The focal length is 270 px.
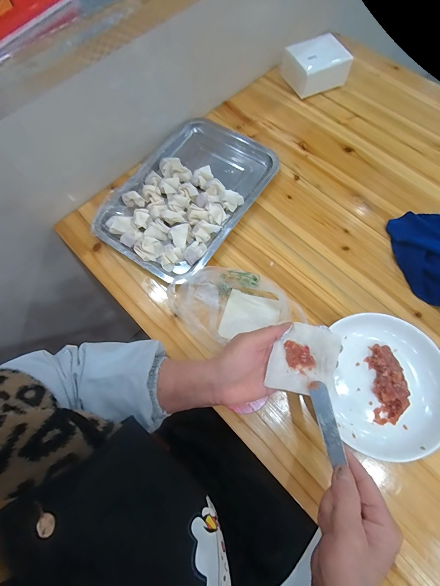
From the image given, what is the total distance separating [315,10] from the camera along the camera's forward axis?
1.764 ft

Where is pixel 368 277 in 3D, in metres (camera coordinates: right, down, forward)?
(0.231, -0.024, 0.427)

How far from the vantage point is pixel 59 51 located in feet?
1.047

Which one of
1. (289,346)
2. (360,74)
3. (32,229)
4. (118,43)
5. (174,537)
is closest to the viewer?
(174,537)

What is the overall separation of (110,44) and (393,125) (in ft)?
1.666

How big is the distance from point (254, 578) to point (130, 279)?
0.494 metres

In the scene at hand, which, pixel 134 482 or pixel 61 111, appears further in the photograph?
pixel 61 111

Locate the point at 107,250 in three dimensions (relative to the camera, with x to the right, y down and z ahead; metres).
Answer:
(-0.182, -0.069, 0.445)

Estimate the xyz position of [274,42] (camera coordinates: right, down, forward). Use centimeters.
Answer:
(11.0, -51.0, 55.8)

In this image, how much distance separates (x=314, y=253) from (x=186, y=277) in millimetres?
213

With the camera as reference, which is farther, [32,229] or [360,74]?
[360,74]

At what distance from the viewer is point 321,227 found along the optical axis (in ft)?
1.509

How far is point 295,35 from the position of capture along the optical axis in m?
0.560

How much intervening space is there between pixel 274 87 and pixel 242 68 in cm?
7.6

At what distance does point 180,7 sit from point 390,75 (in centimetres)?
46.1

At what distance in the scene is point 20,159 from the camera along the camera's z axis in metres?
0.366

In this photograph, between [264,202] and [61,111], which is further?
[264,202]

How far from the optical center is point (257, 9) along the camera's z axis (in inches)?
19.86

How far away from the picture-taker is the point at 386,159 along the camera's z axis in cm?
50.4

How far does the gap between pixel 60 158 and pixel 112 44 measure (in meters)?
0.164

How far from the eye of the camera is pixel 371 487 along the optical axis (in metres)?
0.260

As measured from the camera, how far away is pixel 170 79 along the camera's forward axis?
1.440 feet

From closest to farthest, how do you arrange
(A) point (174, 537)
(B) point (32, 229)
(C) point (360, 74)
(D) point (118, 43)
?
(A) point (174, 537), (D) point (118, 43), (B) point (32, 229), (C) point (360, 74)
